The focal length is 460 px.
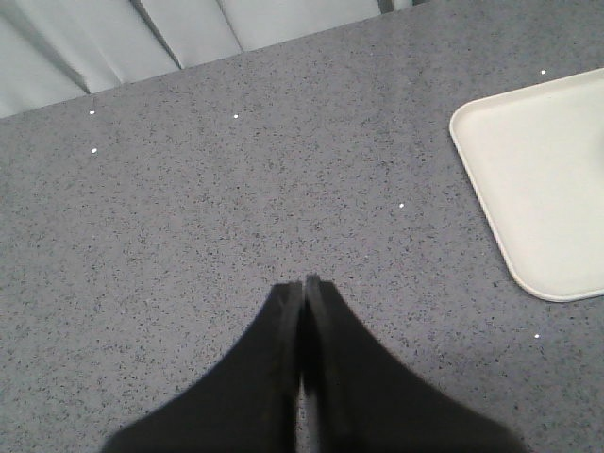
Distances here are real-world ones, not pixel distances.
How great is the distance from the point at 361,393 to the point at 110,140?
595mm

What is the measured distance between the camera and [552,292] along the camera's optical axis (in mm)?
361

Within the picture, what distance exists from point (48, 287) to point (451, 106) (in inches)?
18.27

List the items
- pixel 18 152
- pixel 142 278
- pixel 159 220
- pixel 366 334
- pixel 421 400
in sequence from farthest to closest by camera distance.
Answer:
pixel 18 152
pixel 159 220
pixel 142 278
pixel 366 334
pixel 421 400

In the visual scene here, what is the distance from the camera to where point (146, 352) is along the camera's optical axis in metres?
0.417

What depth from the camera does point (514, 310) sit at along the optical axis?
1.190 ft

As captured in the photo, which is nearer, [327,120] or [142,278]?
[142,278]

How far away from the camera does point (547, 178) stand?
0.418 m

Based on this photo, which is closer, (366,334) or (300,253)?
(366,334)

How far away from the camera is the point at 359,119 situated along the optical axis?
51.7 cm

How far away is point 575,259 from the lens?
1.220 ft

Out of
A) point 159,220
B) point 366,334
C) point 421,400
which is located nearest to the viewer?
point 421,400

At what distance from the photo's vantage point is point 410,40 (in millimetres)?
571

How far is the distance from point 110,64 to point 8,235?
0.840 feet

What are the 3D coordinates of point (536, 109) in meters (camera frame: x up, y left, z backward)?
(0.096, -0.232, -0.463)

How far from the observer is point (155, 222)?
0.501 m

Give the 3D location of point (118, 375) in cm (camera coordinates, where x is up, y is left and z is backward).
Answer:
(-14.9, 16.2, -41.1)

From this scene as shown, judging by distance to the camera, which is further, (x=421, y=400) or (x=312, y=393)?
(x=312, y=393)

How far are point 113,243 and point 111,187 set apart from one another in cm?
8.3

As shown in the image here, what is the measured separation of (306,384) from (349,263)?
31.1 cm

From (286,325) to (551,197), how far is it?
382 millimetres

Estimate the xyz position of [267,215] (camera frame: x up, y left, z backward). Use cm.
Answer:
(-1.0, 3.6, -47.1)

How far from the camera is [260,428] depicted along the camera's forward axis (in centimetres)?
6.0
